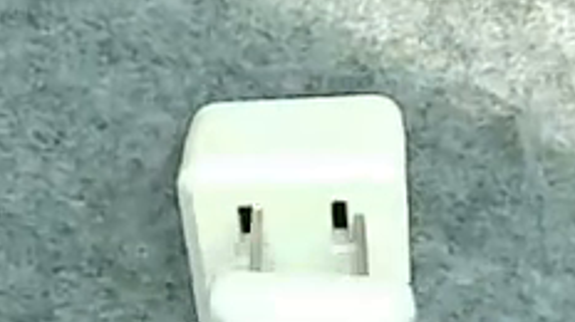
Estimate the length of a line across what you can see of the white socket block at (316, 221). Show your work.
Physical size ~ 2.8 cm
Edges: (184, 230), (407, 215)
Size in pixels = sqrt((407 - 184)**2 + (230 - 215)**2) = 224 px
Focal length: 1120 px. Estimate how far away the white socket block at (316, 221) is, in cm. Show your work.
Distance = focal length * physical size / size in pixels = 1120 * 2.8 / 224 = 14.0 cm
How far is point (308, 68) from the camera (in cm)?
15.4
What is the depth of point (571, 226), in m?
0.163
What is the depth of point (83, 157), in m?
0.163
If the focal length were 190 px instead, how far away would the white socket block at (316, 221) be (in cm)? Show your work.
Distance = focal length * physical size / size in pixels = 190 * 2.8 / 224 = 2.4 cm
